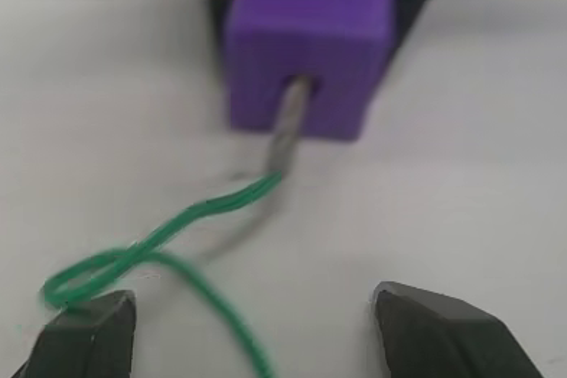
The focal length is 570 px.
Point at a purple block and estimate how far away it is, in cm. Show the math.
Pixel: (310, 13)
Edge pixels: (225, 28), (392, 43)
Apparent span = √((392 - 225)² + (43 - 28)²) = 168 px
Real span ≈ 3.0 cm
Distance from the camera = focal length · real span / apparent span = 570 · 3.0 / 168 = 10.2 cm
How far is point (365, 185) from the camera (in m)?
0.12
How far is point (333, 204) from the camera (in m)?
0.11
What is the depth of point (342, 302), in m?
0.10
